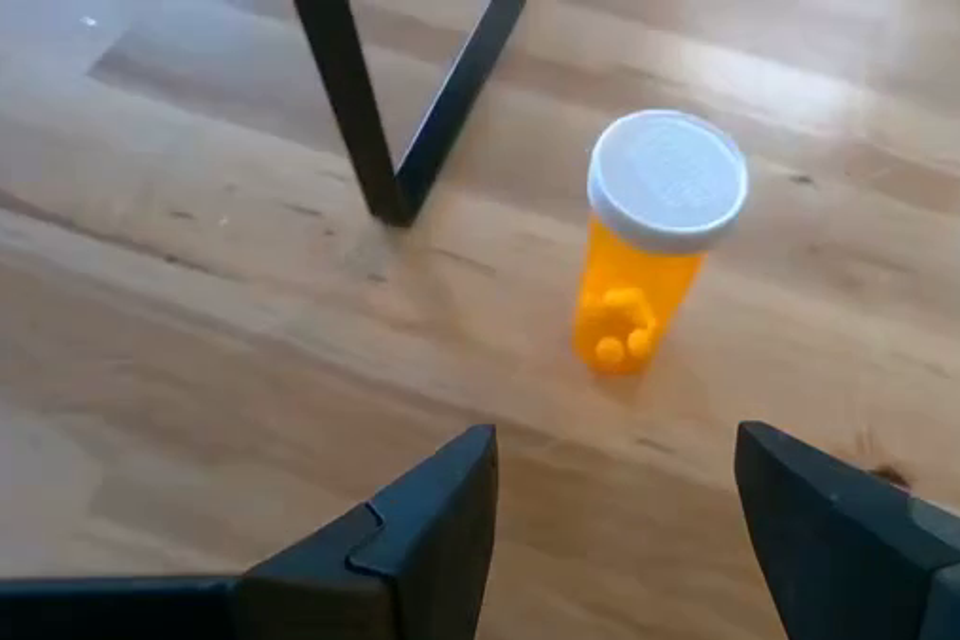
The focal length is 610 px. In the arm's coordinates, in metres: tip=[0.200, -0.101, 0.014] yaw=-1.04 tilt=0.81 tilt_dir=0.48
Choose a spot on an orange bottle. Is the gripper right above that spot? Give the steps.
Orange bottle: pixel (646, 256)
Going straight down, the gripper lands at: (609, 485)
Offset right in the picture ≈ 0.001 m
Offset up in the picture ≈ 0.026 m
Picture right, in the arm's axes = (cos(yaw), sin(yaw)) = (cos(-1.04), sin(-1.04)) = (0.506, -0.862)
Picture up, in the arm's axes = (-sin(yaw), cos(yaw)) = (0.862, 0.506)
Move = offset right × picture right + offset up × picture up = 0.001 × (0.506, -0.862) + 0.026 × (0.862, 0.506) = (0.023, 0.012) m
New position = tip + move = (0.200, -0.101) + (0.023, 0.012) = (0.223, -0.089) m
Length of the move = √(0.023² + 0.012²) = 0.026 m
Lined up (within 0.02 m)? 0.026 ≥ 0.02, so no
